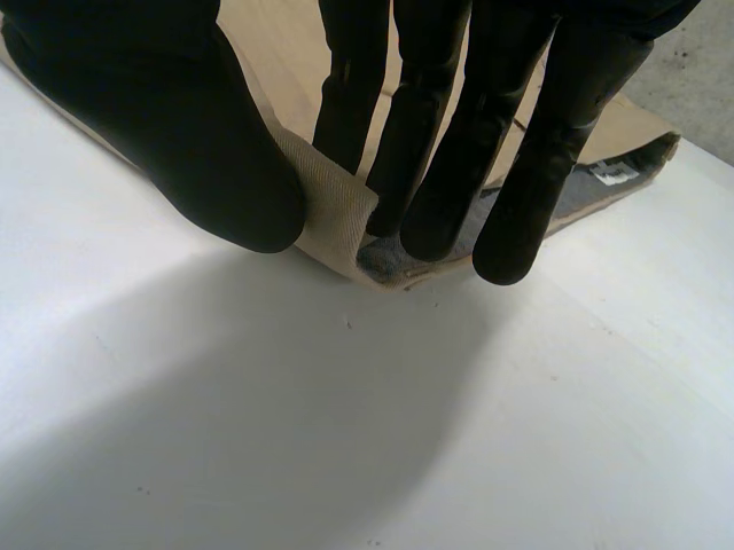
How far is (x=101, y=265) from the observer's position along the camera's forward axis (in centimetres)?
12.1

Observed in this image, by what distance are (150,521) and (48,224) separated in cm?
8.7

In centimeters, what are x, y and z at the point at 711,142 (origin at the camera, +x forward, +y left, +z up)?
(56.6, -44.1, 16.3)

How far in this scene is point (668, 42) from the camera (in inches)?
22.05

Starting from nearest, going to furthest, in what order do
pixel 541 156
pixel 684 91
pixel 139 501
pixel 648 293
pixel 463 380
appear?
1. pixel 139 501
2. pixel 541 156
3. pixel 463 380
4. pixel 648 293
5. pixel 684 91

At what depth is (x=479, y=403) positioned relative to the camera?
0.428 feet

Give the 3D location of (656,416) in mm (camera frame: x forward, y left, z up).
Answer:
(154, -101, -50)

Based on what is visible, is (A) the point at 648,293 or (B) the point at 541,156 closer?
(B) the point at 541,156

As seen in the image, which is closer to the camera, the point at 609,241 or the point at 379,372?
the point at 379,372

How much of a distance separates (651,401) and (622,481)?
0.044 metres

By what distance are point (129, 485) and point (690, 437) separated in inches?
6.75

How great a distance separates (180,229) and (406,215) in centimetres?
7.0

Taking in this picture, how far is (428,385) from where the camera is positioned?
129 millimetres

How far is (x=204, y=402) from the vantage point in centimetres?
10.5

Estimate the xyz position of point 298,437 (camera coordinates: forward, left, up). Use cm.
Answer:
(10.6, 1.5, -3.9)

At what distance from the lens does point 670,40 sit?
55.8 cm

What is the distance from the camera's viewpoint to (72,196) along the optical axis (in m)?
0.136

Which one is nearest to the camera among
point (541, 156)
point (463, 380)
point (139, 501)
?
point (139, 501)

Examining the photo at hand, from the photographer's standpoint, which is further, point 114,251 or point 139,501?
point 114,251

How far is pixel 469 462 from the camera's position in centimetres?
11.6

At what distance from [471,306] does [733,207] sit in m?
0.367

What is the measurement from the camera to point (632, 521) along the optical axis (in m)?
0.120
